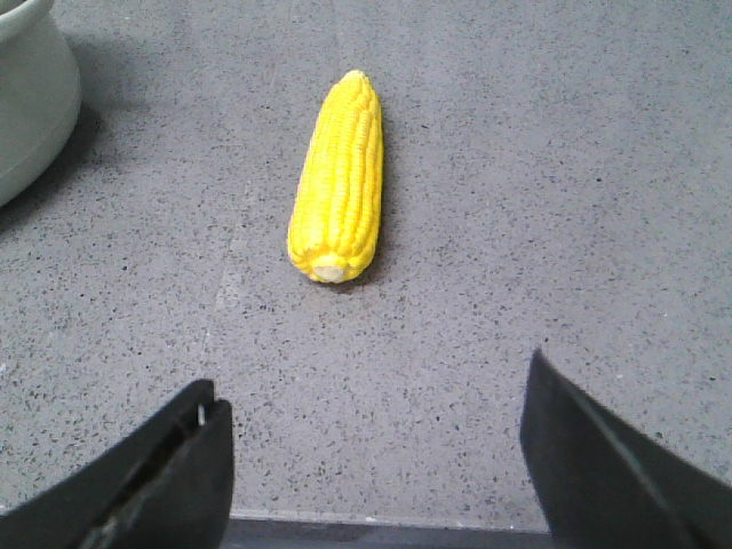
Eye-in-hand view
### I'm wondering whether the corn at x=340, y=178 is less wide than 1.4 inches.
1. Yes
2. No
2.

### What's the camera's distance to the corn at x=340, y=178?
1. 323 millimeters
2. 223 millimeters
1.

